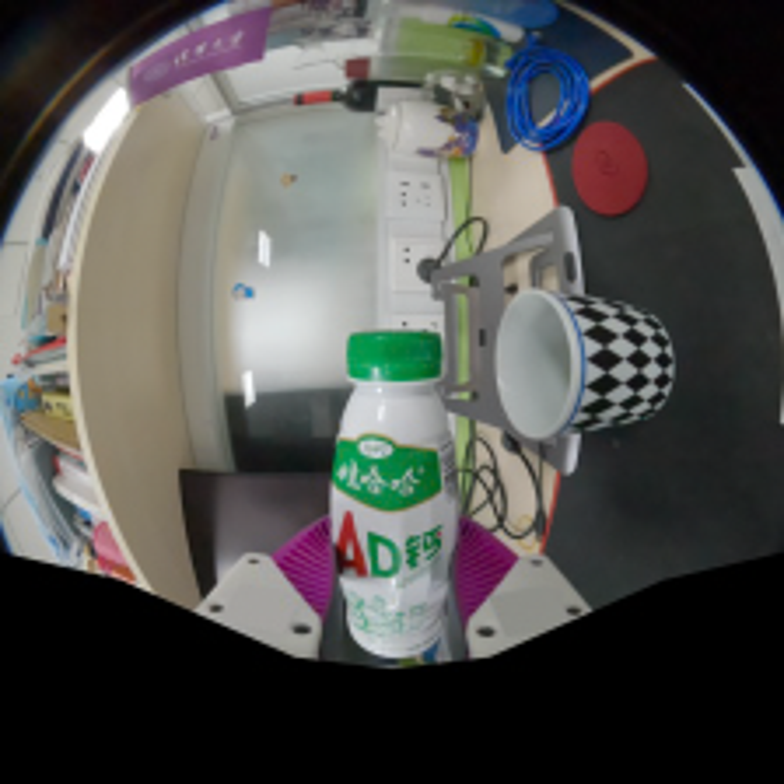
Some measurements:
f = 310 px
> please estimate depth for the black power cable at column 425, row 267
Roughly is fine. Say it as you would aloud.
Sixteen inches
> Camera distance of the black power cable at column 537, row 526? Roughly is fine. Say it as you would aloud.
Eleven inches
